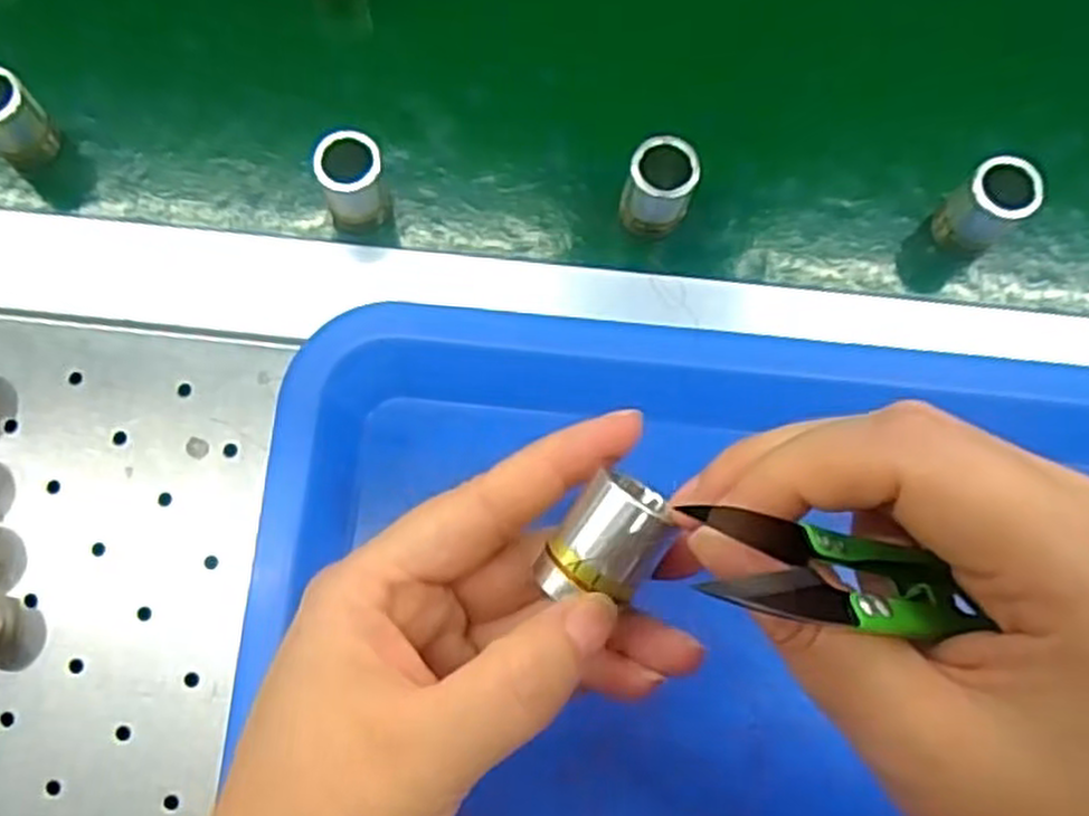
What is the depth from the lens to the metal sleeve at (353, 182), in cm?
30.2
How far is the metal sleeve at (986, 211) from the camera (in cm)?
29.8
